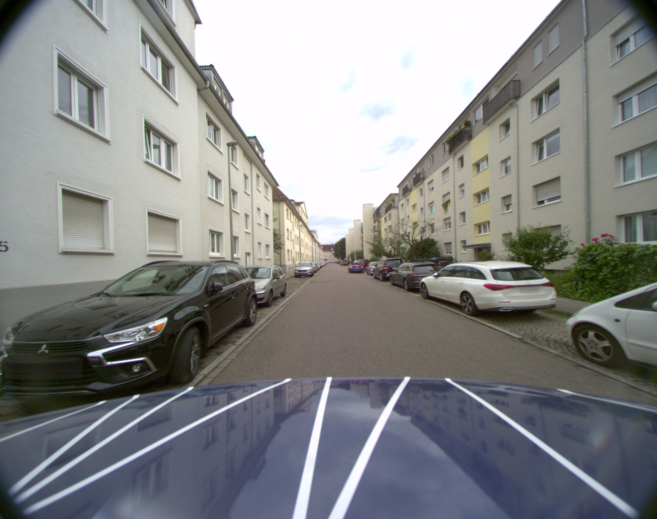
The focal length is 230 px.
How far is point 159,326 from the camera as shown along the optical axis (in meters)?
2.75

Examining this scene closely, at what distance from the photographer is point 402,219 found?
41.7 m

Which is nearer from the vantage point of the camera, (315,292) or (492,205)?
(315,292)

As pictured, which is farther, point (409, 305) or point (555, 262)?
point (555, 262)

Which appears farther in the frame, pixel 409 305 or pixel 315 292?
pixel 315 292

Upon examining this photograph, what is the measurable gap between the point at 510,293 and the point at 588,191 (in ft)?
37.3

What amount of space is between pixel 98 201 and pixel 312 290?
375 inches

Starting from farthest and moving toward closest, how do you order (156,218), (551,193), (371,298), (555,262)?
(551,193) → (555,262) → (371,298) → (156,218)

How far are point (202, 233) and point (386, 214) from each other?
156ft

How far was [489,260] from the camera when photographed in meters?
17.4

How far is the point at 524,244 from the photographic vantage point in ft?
36.8

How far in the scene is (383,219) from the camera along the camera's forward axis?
5686cm

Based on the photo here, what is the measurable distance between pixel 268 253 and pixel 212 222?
11.8m

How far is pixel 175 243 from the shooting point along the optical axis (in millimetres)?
9314

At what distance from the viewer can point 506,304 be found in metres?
5.44

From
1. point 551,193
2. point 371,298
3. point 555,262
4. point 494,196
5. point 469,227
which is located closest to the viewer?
point 371,298

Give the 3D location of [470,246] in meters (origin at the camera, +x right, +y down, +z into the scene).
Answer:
(12.11, -1.36, 19.91)

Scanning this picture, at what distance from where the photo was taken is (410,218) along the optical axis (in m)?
37.4

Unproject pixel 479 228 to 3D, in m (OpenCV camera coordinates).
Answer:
(13.45, -2.98, 20.73)

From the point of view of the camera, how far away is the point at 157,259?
8159mm

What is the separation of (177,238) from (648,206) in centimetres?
1919

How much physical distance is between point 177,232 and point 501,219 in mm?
20977

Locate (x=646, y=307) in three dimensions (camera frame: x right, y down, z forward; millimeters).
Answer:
(4018, 575, 2931)
